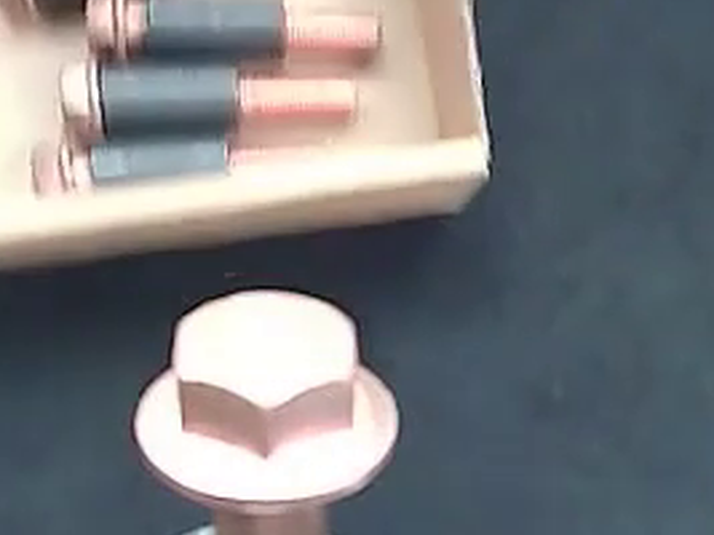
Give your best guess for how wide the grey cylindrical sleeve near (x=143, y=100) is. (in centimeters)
1.6 cm.
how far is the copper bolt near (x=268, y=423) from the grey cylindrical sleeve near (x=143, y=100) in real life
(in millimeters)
210 mm.
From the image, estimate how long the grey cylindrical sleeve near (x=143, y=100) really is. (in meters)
0.033 m.
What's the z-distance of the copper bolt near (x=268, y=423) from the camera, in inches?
4.0 in.
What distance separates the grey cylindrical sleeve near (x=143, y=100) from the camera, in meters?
0.293 m.
